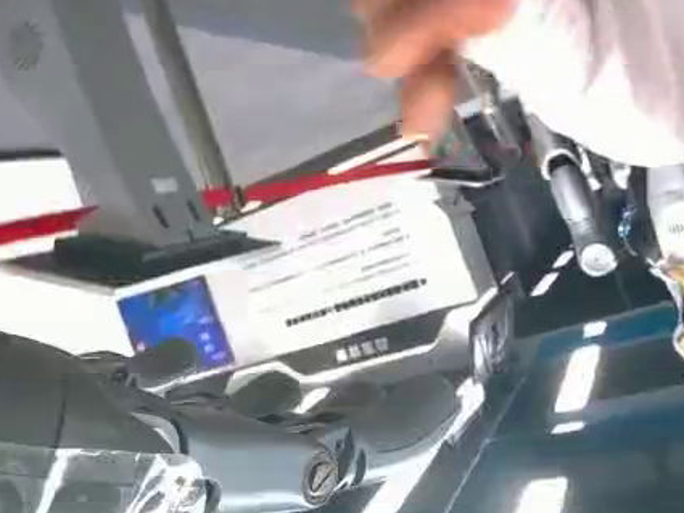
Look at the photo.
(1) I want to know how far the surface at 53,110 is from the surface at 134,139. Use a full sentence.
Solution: The estimated distance from the surface at 134,139 to the surface at 53,110 is 0.16 meters.
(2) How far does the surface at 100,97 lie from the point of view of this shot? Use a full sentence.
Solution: The z-distance from the camera to the surface at 100,97 is 1.21 meters.
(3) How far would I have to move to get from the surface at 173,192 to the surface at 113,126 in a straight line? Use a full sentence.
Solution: Going straight from the surface at 173,192 to the surface at 113,126 covers 0.16 meters.
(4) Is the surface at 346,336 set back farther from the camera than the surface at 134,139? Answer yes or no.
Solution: Yes.
